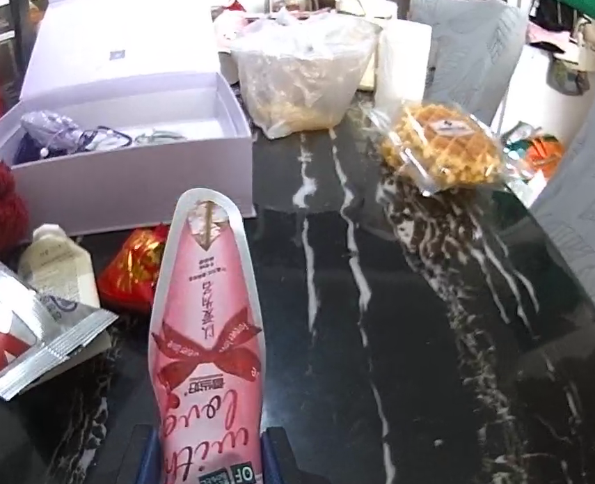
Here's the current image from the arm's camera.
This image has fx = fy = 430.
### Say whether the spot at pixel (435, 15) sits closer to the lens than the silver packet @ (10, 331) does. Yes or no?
no

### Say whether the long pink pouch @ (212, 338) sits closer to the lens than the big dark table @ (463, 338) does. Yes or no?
yes

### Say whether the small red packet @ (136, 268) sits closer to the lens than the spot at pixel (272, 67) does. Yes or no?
yes

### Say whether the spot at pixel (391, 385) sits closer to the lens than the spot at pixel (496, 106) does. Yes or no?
yes

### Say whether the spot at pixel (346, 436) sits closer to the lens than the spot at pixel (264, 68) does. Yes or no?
yes

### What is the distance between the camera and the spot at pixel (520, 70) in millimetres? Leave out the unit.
1772

